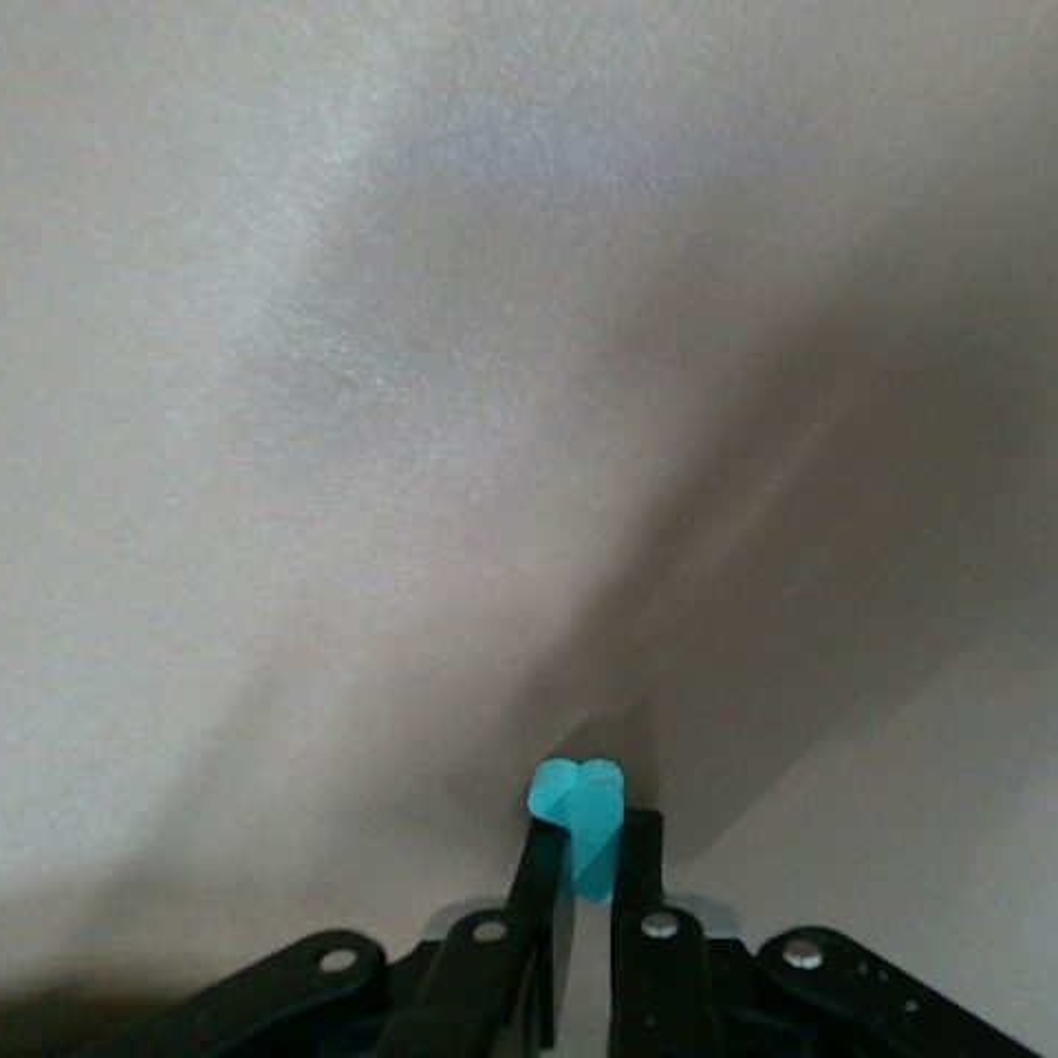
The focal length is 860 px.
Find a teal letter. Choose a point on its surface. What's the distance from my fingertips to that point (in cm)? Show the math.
Where the fingertips would meet: at (594, 861), depth: about 16.4 cm
Teal letter: at (578, 801), depth: about 14.9 cm
Forward = object depth - fingertip depth = 14.9 - 16.4 = -1.5 cm
Right of the fingertips: about -0.2 cm
Down from the fingertips: about -1.6 cm
Total distance = sqrt(forward^2 + right^2 + down^2) = sqrt((-1.5)^2 + (-0.2)^2 + (-1.6)^2) = 2.2 cm
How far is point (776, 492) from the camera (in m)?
0.14
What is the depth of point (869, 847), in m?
0.16
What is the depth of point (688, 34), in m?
0.12
